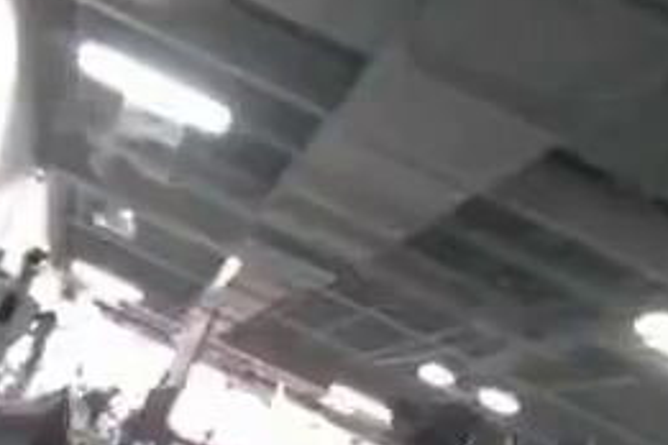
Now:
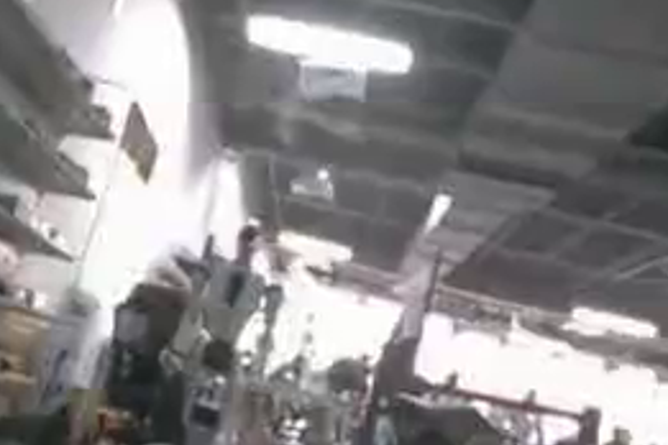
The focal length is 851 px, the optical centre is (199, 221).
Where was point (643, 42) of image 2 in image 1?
[429, 156]
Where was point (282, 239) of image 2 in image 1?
[75, 268]
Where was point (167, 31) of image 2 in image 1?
out of view
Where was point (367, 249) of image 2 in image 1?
[154, 294]
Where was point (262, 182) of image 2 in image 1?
[64, 208]
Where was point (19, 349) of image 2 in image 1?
out of view
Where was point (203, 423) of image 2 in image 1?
out of view
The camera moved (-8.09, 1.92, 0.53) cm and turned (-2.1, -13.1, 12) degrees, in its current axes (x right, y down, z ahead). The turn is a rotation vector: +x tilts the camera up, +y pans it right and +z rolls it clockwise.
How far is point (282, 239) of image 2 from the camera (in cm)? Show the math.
Match in image 1: (75, 268)
Lens distortion: small
Corrected for the turn = (75, 268) rotated by (2.1, 13.1, -12) degrees = (278, 241)
Parallax in x = 278 - 282 = -4 px, too small to triangulate
Estimated depth ≈ 875.2 cm
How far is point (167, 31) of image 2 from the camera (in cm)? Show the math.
Match in image 1: out of view, so can't triangulate
Estimated depth ≈ 608.7 cm
